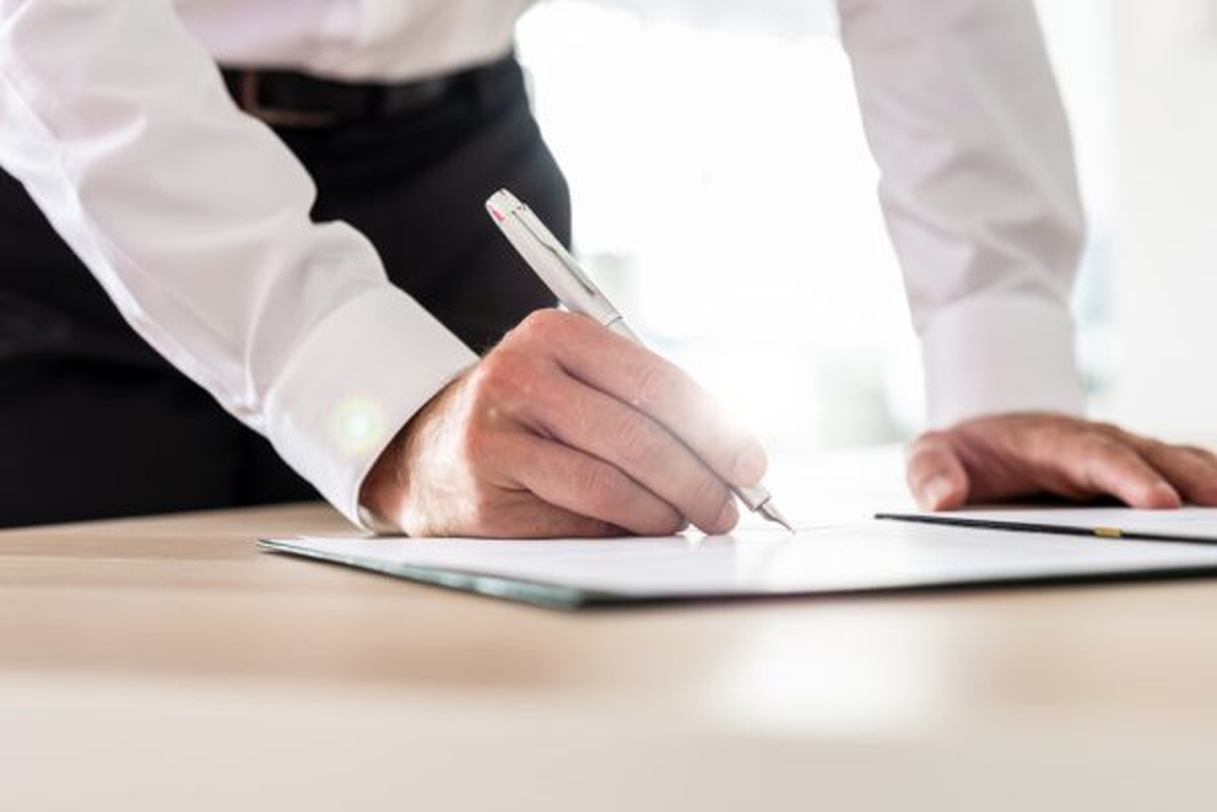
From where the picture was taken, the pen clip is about 0.660 m away.
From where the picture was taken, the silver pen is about 0.661 m away.
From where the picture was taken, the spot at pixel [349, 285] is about 0.712 m away.
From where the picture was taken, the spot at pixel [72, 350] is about 0.868 m away.
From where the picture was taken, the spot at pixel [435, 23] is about 0.956 m away.
